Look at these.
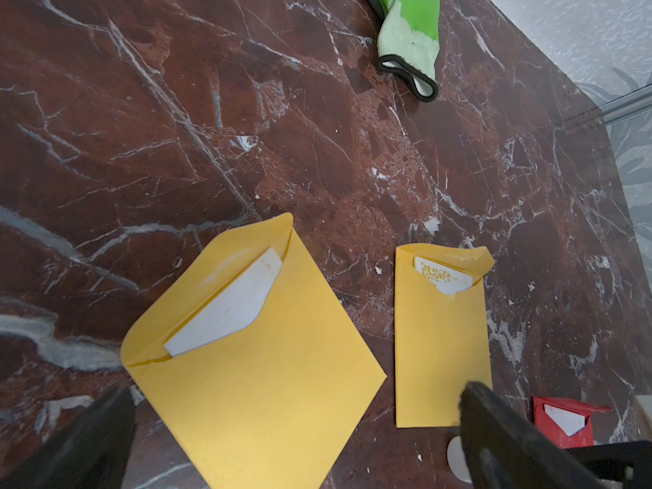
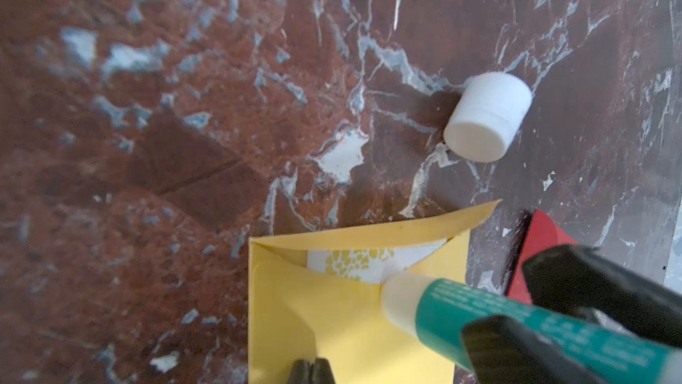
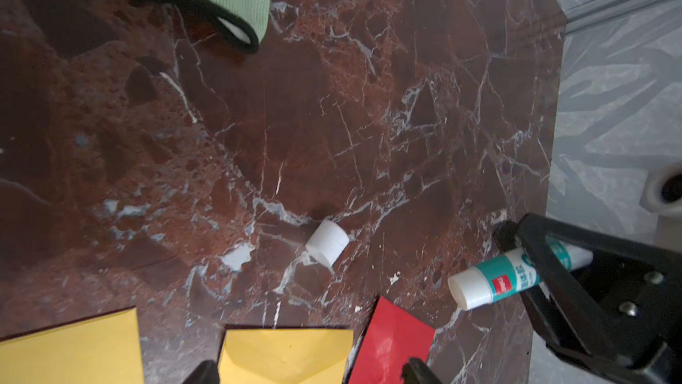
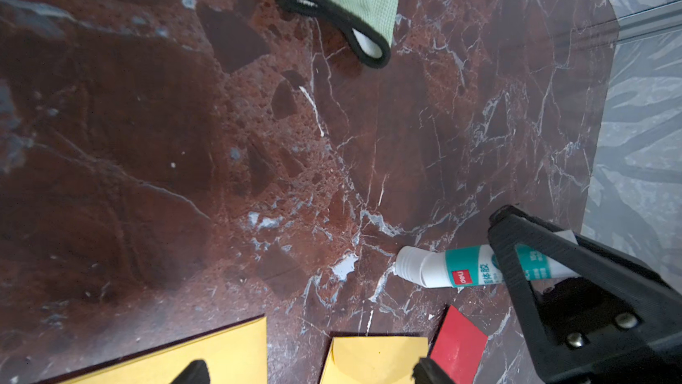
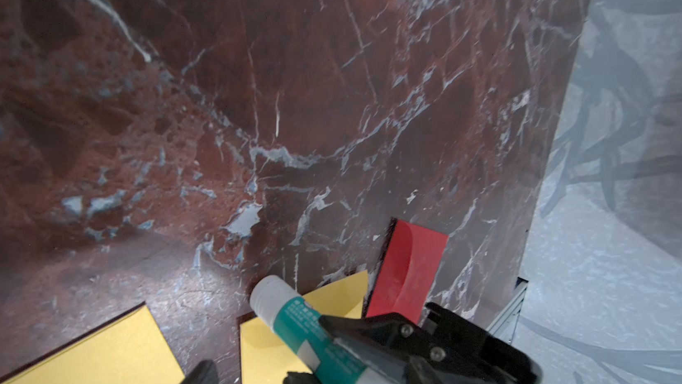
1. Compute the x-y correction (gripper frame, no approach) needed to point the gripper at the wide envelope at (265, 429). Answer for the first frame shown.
0.015 m to the left / 0.076 m down
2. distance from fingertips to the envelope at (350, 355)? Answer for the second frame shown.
About 0.019 m
